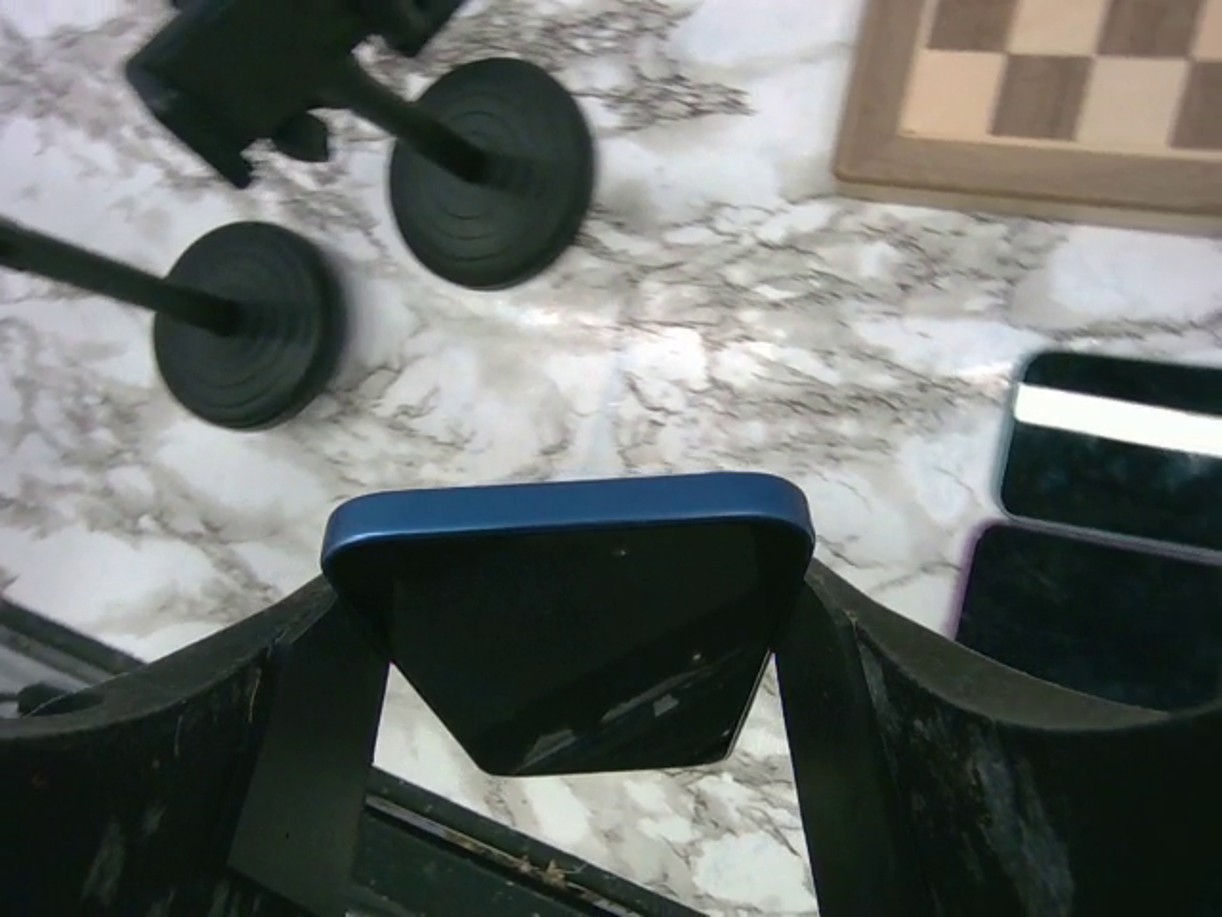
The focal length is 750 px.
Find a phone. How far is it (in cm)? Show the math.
Pixel: (1114, 444)
Edges: (1108, 532), (1129, 359)
Span in the image = sqrt((1129 - 1108)^2 + (532 - 359)^2) = 174 px
Real span: about 6.8 cm
Distance from the camera = focal length * real span / span in the image = 750 * 6.8 / 174 = 29.3 cm
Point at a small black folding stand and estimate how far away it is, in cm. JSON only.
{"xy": [493, 148], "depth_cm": 36.1}
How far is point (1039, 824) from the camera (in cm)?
5.4
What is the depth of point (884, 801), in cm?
8.3
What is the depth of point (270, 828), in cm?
9.1
